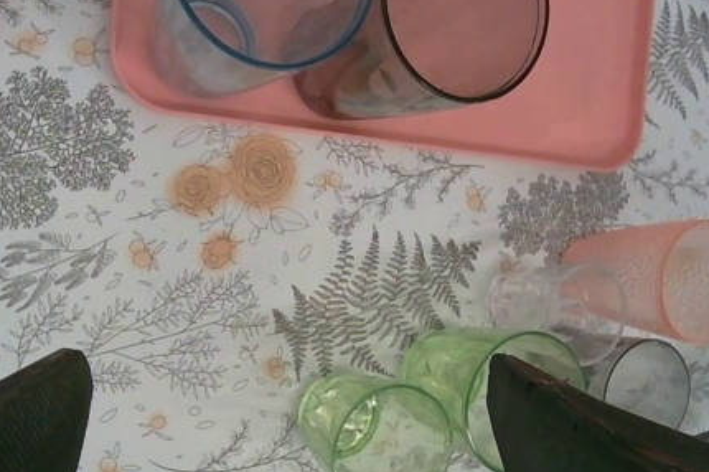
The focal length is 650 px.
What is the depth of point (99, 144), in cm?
36.2
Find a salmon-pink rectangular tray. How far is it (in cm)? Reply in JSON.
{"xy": [574, 116], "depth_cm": 46.3}
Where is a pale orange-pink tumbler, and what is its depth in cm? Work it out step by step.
Position in the image: (685, 273)
Endpoints: (655, 225), (663, 334)
Size in pixels = √((663 - 655)² + (334 - 225)²) = 109 px
Physical size ≈ 6.8 cm
Distance = focal length × physical size / size in pixels = 650 × 6.8 / 109 = 40.6 cm
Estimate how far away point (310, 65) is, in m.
0.251
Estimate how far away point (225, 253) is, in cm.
39.1
